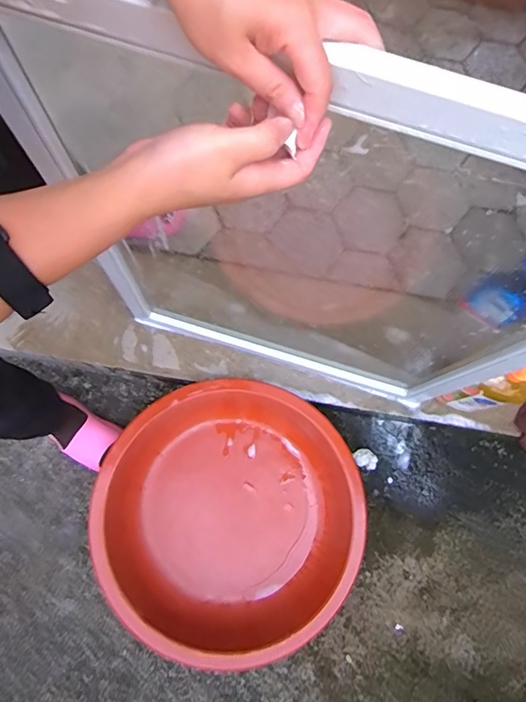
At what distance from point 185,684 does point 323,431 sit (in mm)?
623

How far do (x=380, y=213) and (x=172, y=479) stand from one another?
817 millimetres

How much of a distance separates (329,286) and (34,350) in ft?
2.259

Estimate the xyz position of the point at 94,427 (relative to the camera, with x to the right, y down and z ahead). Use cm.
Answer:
(-38.0, 17.2, 105.6)

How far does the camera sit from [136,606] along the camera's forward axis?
903 millimetres

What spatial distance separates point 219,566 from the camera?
1032 mm

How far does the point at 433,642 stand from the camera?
104.6 cm

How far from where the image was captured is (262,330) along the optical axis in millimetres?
1089

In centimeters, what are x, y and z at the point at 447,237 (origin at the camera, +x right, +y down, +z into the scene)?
(46.0, -28.3, 116.3)

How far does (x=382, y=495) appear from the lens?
3.637 ft

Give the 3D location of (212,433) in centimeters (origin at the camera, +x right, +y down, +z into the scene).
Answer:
(-11.9, 19.5, 110.8)

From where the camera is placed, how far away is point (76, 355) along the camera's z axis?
3.421ft

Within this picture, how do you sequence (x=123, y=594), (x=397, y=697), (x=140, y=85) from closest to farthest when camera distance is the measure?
(x=123, y=594) < (x=397, y=697) < (x=140, y=85)

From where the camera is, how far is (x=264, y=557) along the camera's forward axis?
41.63 inches

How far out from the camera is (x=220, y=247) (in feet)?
3.700

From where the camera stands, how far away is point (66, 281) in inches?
42.79

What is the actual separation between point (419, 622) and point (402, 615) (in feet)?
0.133

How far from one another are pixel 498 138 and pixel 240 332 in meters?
0.770

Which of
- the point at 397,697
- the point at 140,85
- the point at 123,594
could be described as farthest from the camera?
the point at 140,85

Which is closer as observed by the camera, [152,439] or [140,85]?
[152,439]

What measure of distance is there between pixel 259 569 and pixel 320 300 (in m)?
0.629

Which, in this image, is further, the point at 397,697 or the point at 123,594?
the point at 397,697

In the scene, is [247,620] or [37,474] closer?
[247,620]
